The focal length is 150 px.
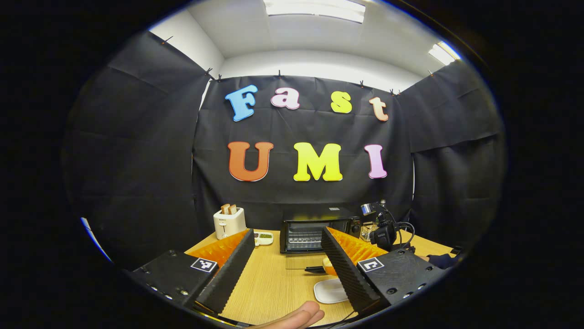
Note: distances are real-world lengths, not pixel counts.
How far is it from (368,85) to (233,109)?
1278 millimetres

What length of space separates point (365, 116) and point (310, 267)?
117.6cm

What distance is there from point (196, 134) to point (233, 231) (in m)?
0.741

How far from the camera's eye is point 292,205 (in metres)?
0.887

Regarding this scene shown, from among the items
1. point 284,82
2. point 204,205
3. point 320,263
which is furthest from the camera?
point 284,82

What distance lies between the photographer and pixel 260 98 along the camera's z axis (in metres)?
0.968

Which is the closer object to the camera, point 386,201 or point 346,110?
point 386,201

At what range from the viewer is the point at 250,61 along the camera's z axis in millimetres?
1067

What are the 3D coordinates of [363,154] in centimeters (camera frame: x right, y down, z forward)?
(52.6, -10.6, 95.1)

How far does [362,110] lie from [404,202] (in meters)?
0.906

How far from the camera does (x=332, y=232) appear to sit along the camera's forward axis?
126 mm

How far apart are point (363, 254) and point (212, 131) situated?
3.396 ft

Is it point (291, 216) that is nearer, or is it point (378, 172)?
point (291, 216)

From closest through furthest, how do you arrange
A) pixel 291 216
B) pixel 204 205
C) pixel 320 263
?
pixel 320 263
pixel 291 216
pixel 204 205

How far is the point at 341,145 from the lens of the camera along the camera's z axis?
0.977 metres

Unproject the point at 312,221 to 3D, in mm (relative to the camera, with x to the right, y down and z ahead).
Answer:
(81, 224, 495)

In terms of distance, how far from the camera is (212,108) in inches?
34.69

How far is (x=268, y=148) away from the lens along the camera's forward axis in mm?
936

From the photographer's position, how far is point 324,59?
1166 millimetres

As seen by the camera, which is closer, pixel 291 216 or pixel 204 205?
pixel 291 216

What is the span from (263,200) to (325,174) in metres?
0.440

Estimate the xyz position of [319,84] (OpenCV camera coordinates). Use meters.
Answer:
(0.242, -0.784, 1.018)

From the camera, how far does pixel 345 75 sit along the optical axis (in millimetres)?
1100
